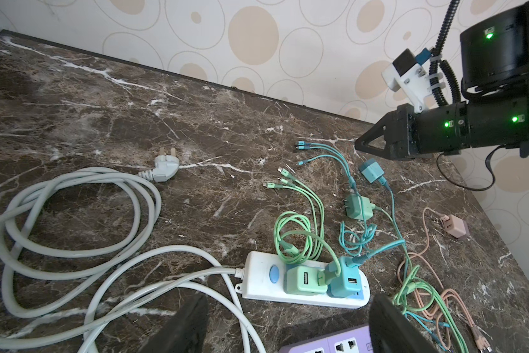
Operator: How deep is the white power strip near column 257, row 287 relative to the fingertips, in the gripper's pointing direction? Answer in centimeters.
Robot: About 12.2 centimetres.
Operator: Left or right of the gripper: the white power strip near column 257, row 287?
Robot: Left.
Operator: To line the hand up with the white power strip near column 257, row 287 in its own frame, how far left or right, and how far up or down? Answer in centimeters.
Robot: Left 3.5 centimetres, down 13.6 centimetres.
